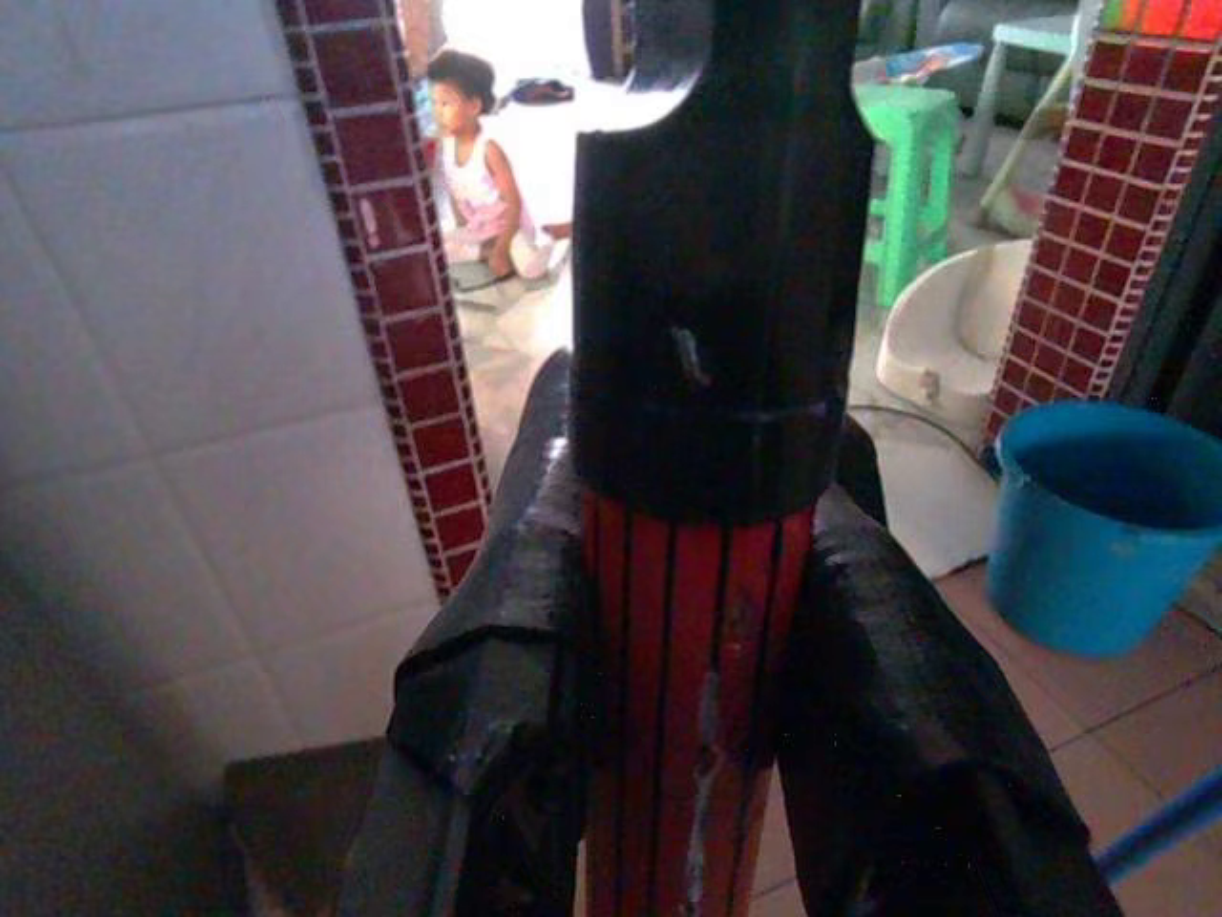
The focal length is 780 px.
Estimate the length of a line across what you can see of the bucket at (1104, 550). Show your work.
Actual size: about 32.1 cm
Edges: (1096, 656), (1117, 405)
Apparent size = sqrt((1117 - 1096)^2 + (656 - 405)^2) = 252 px
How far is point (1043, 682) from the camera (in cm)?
95.2
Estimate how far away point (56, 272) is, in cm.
49.2
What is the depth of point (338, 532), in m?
0.676
